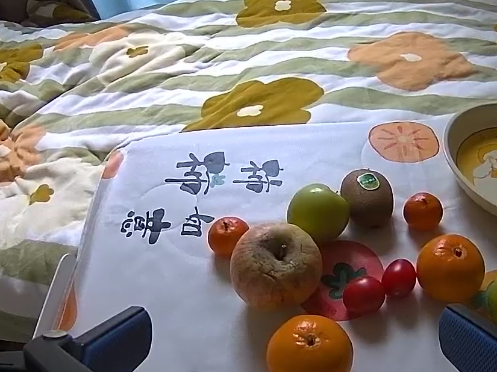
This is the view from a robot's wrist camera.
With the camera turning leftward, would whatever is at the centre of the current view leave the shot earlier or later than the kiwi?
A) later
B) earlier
A) later
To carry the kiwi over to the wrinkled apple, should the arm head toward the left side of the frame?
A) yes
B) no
A) yes
